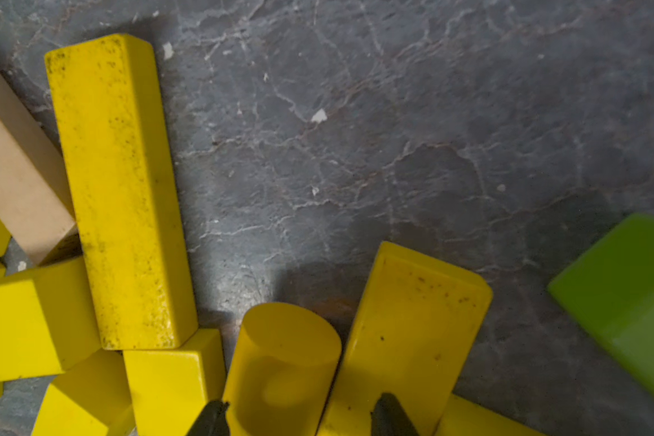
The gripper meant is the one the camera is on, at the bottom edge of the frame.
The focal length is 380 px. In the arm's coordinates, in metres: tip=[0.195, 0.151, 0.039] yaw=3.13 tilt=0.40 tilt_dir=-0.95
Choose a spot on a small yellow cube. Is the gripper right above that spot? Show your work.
Small yellow cube: pixel (175, 378)
Spot straight below the gripper: (301, 422)
Error right in the image ≈ -0.046 m
Error up in the image ≈ -0.004 m
Image right, in the arm's axes = (cos(yaw), sin(yaw)) = (cos(3.13), sin(3.13)) = (-1.000, 0.012)
Image up, in the arm's axes = (-sin(yaw), cos(yaw)) = (-0.012, -1.000)
Move = error right × image right + error up × image up = -0.046 × (-1.000, 0.012) + (-0.004) × (-0.012, -1.000) = (0.046, 0.003) m
Target = tip + move = (0.195, 0.151) + (0.046, 0.003) = (0.241, 0.154) m
Distance to move = √(0.046² + 0.003²) = 0.046 m
Lined up (within 0.02 m)? 0.046 ≥ 0.02, so no
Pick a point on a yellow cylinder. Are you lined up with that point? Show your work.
Yellow cylinder: pixel (288, 348)
Spot straight below the gripper: (301, 422)
Error right in the image ≈ -0.005 m
Error up in the image ≈ 0.017 m
Image right, in the arm's axes = (cos(yaw), sin(yaw)) = (cos(3.13), sin(3.13)) = (-1.000, 0.012)
Image up, in the arm's axes = (-sin(yaw), cos(yaw)) = (-0.012, -1.000)
Move = error right × image right + error up × image up = -0.005 × (-1.000, 0.012) + 0.017 × (-0.012, -1.000) = (0.005, -0.017) m
Target = tip + move = (0.195, 0.151) + (0.005, -0.017) = (0.200, 0.134) m
Distance to move = √(0.005² + (-0.017)²) = 0.018 m
Lined up (within 0.02 m)? 0.018 < 0.02, so yes
